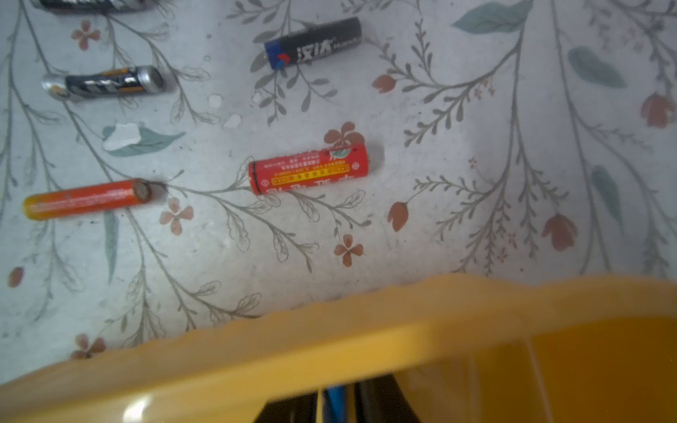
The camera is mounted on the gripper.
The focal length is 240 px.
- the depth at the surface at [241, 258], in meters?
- About 0.108 m.
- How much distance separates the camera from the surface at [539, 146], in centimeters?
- About 11.5 cm.
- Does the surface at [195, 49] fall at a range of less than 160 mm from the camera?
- Yes.
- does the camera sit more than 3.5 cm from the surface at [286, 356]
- Yes.
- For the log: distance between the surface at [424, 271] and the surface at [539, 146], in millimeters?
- About 80 mm.
